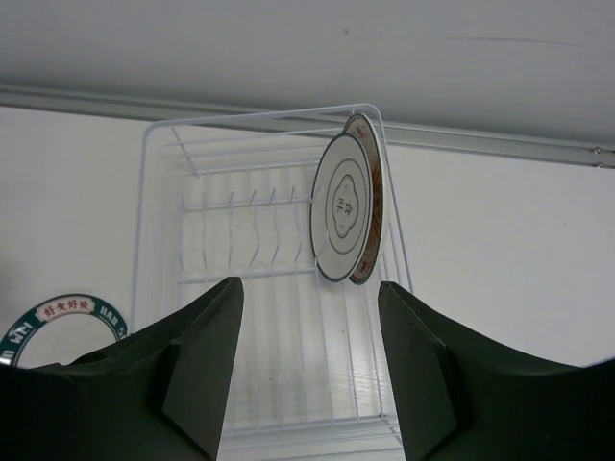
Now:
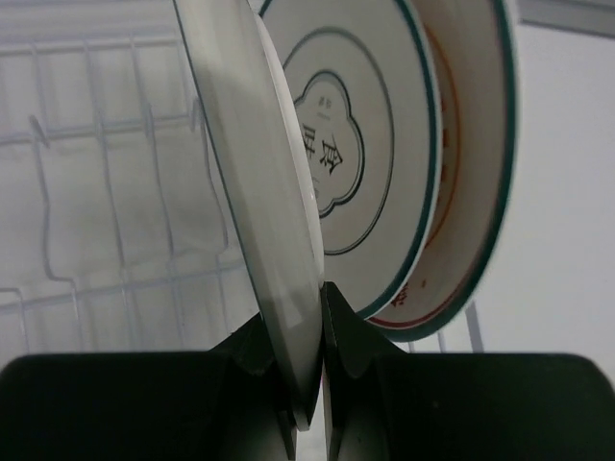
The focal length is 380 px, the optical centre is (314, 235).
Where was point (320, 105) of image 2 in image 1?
[345, 188]
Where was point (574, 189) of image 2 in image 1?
[519, 244]
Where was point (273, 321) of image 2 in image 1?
on the gripper
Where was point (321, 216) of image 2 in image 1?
[345, 236]
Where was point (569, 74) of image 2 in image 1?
[512, 177]
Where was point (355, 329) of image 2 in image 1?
on the gripper
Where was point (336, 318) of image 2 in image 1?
on the gripper
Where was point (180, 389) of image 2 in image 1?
on the gripper
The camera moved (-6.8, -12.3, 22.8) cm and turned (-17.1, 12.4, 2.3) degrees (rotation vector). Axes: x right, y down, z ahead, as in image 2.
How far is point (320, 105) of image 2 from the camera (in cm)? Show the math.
Match in image 1: (345, 188)
Lens distortion: small
Corrected for the turn = (345, 188) rotated by (17.1, -12.4, -2.3) degrees = (256, 64)
Parallax in x = 256 - 320 = -64 px
Pixels from centre = 256 - 314 = -58 px
Depth = (focal length × move right - pixels from centre × move ahead) / parallax = (380 × (-6.8) - (-58) × 22.8) / (-64) = (-2584 - (-1322.4)) / (-64) = -1261.6 / (-64) = 19.7 cm
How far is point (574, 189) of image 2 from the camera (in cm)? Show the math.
Match in image 1: (519, 244)
Lens distortion: small
Corrected for the turn = (519, 244) rotated by (17.1, -12.4, -2.3) degrees = (426, 125)
Parallax in x = 426 - 574 = -148 px
Pixels from centre = 426 - 314 = 112 px
Depth = (focal length × move right - pixels from centre × move ahead) / parallax = (380 × (-6.8) - 112 × 22.8) / (-148) = (-2584 - 2553.6) / (-148) = -5137.6 / (-148) = 34.7 cm
